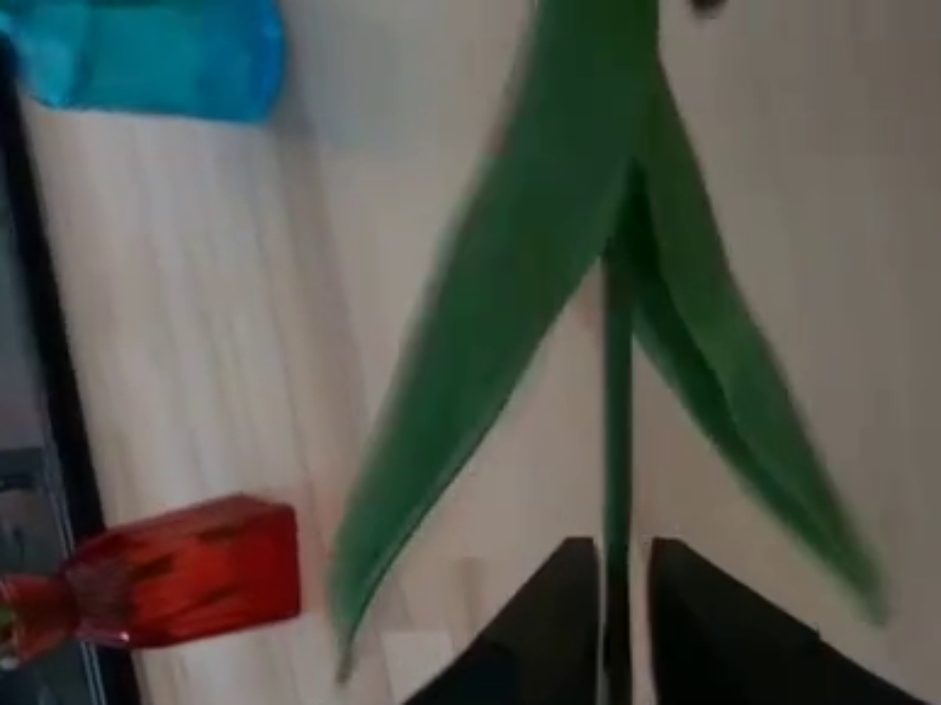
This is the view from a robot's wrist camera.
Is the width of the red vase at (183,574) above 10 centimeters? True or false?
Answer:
False
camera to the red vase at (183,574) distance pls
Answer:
About 316 millimeters
